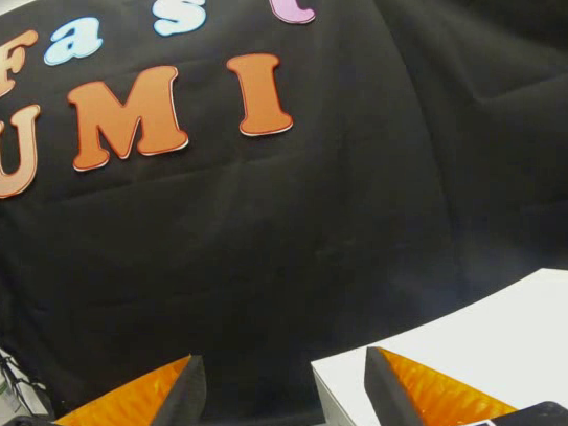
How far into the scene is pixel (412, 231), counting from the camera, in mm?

1230mm

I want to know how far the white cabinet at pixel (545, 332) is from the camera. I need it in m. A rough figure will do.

0.36m

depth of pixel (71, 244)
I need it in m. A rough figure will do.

1.05m

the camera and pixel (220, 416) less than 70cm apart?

nope

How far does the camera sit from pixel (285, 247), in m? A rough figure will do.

1.16m

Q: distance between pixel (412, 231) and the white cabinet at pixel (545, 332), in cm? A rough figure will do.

89cm

